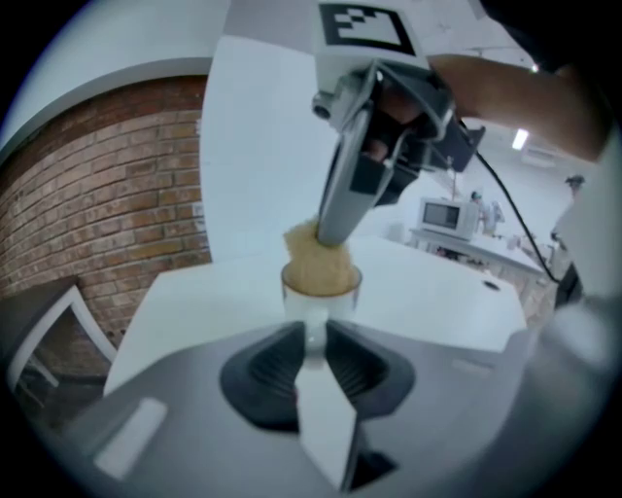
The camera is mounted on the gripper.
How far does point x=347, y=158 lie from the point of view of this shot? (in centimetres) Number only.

7.8

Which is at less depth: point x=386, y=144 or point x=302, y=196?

point x=386, y=144

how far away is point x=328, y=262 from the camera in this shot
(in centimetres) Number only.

12.5

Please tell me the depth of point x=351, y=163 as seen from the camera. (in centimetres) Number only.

7.9

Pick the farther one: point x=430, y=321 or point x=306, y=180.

point x=306, y=180

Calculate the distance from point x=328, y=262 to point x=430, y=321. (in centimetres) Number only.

22.3

